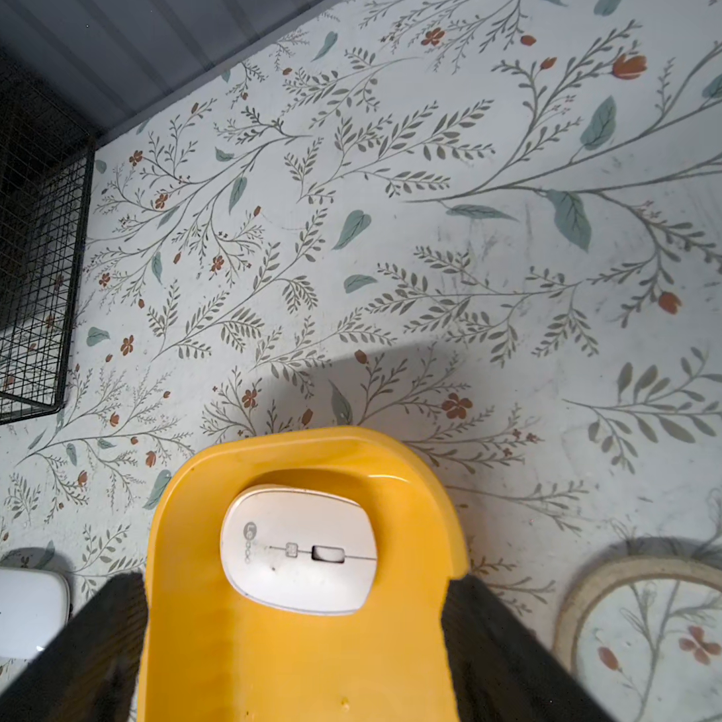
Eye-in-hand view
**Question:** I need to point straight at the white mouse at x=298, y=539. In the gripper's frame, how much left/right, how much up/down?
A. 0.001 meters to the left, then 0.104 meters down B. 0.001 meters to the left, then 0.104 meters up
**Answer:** A.

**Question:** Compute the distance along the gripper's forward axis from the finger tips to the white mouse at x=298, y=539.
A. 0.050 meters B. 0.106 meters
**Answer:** B.

